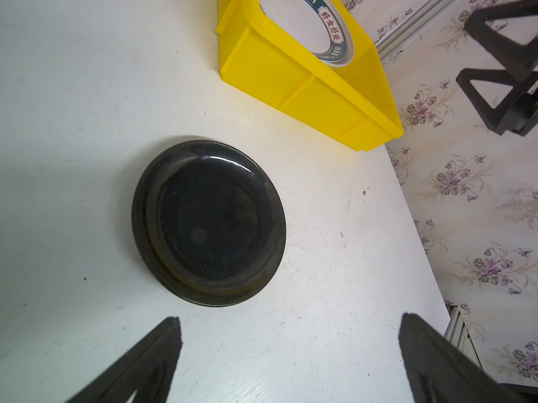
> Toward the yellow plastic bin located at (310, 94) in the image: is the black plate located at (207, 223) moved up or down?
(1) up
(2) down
1
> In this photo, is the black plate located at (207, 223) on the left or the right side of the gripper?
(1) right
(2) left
2
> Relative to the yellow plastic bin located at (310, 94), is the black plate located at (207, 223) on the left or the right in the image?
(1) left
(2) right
1
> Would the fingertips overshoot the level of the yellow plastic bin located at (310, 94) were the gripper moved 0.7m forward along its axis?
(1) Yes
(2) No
1
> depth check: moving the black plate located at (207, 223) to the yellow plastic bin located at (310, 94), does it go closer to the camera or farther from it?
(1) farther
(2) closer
1
